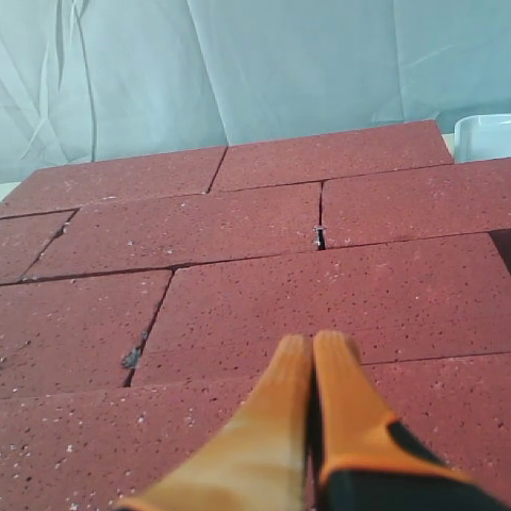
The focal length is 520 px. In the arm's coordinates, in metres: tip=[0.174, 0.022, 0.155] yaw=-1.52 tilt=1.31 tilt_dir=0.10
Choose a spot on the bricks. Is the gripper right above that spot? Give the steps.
Bricks: at (330, 293)
Going straight down, the gripper lands: below the image
Error right in the image ≈ -0.013 m
Error up in the image ≈ 0.186 m
Image right, in the arm's axes = (cos(yaw), sin(yaw)) = (cos(-1.52), sin(-1.52)) = (0.051, -0.999)
Image up, in the arm's axes = (-sin(yaw), cos(yaw)) = (0.999, 0.051)
Move = error right · image right + error up · image up = -0.013 · (0.051, -0.999) + 0.186 · (0.999, 0.051) = (0.185, 0.022) m
Target = tip + move = (0.174, 0.022) + (0.185, 0.022) = (0.359, 0.044) m
Distance to move = √(0.185² + 0.022²) = 0.186 m
Lined up (within 0.02 m)? 0.186 ≥ 0.02, so no
